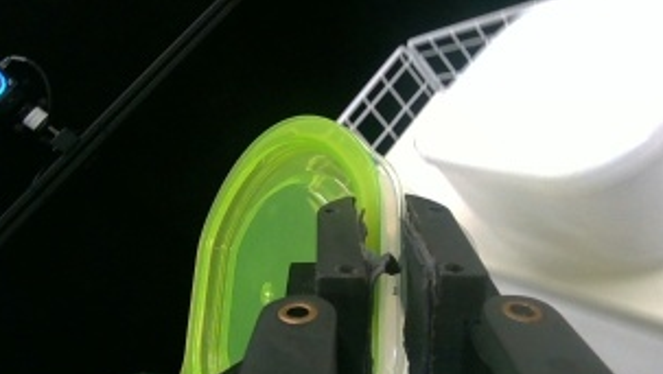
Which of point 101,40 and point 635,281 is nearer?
point 635,281

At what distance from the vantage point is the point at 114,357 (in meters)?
1.096

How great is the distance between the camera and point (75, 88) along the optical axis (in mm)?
1016

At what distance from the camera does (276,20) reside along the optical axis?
3.730 feet

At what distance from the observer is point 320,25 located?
3.881ft

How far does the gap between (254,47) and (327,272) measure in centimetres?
111.5

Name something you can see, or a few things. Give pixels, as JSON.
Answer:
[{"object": "green container", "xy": [259, 265]}, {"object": "white box", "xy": [620, 134]}]

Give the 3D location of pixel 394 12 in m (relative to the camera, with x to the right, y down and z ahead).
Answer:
(0.165, -0.453, 1.251)

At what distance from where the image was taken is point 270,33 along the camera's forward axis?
3.732 ft

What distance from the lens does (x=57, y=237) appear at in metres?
1.010

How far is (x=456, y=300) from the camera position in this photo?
0.075 m

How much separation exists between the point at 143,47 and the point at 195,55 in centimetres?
11.1

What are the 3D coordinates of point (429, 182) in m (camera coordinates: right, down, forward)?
(0.071, -0.003, 0.344)

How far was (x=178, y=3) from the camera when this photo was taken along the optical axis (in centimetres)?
107.0

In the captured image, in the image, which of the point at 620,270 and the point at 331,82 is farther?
the point at 331,82

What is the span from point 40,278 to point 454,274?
3.745 ft

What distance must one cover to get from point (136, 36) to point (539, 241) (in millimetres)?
1037
